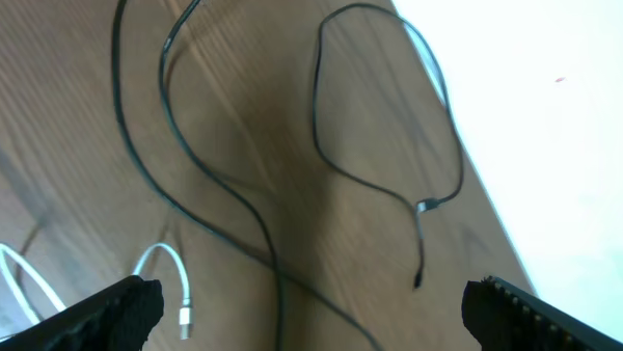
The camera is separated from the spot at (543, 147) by 49.0 centimeters.
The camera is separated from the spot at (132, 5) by 33.6 centimeters.
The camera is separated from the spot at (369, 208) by 44.9 centimeters.
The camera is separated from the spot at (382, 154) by 47.8 centimeters.
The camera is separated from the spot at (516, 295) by 7.9 centimeters.
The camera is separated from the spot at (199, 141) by 34.9 centimeters.
